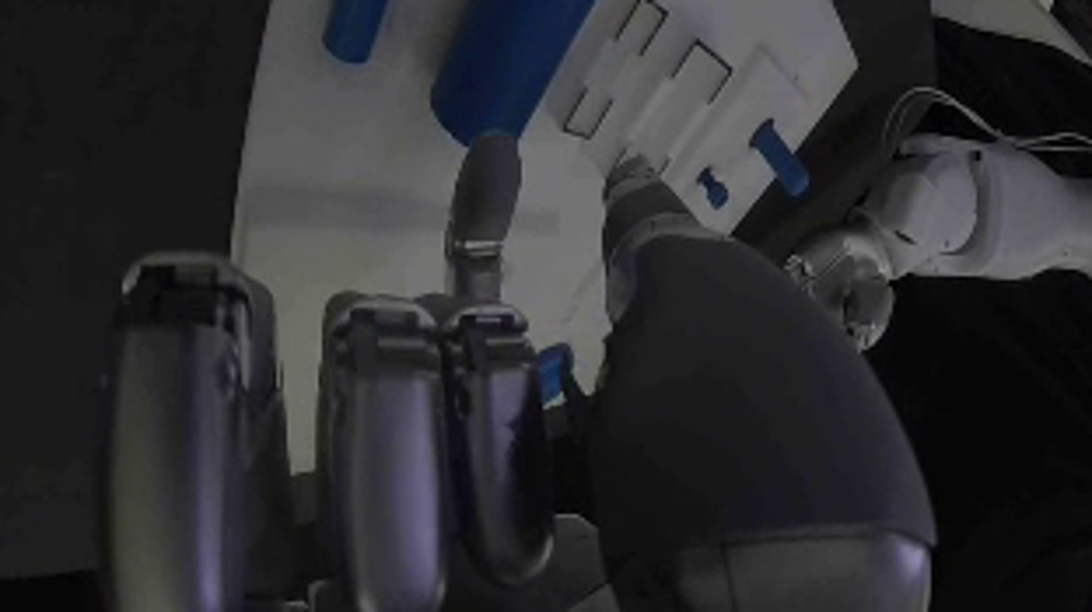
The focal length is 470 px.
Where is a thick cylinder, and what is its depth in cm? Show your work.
Pixel: (516, 8)
Endpoints: (464, 7), (561, 55)
Size in pixels = √((561 - 464)² + (55 - 7)²) = 108 px
Physical size ≈ 3.1 cm
Distance from the camera = focal length · physical size / size in pixels = 470 · 3.1 / 108 = 13.5 cm
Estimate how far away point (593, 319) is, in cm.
35.5
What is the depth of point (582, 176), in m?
0.236
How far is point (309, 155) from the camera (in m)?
0.147
